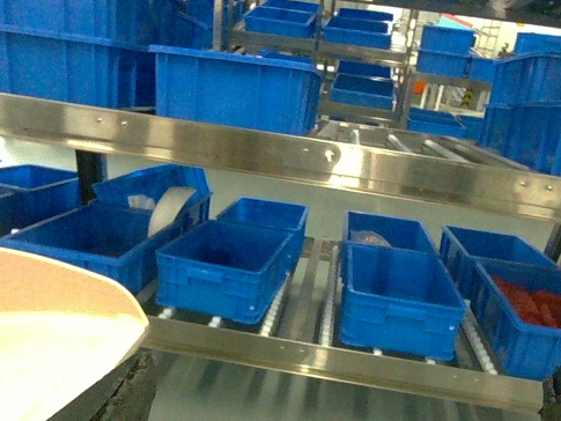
<question>Can you tell how far the spot at (x=320, y=359) is from the camera? I need it in m. Digits only.</question>
<answer>1.21</answer>
<question>From the camera, how far is the spot at (x=471, y=281)? I need it in m. Digits only.</question>
<answer>1.58</answer>
<question>How far apart are the spot at (x=7, y=341) and the spot at (x=547, y=124) in real space, point to point? I need it in m. Digits only.</question>
<answer>1.12</answer>
